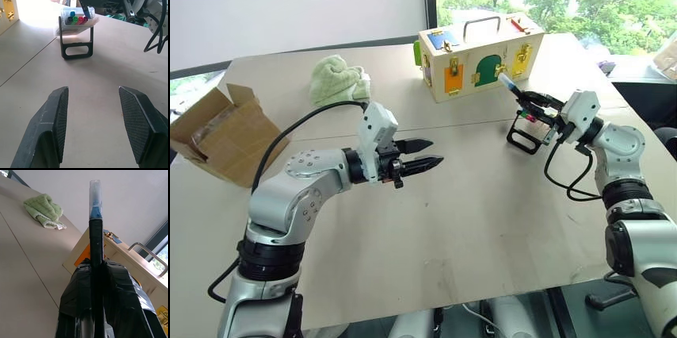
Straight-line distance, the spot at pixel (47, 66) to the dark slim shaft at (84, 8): 135 millimeters.
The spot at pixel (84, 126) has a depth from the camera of 206 millimeters.
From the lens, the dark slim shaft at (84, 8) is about 247 millimeters away.
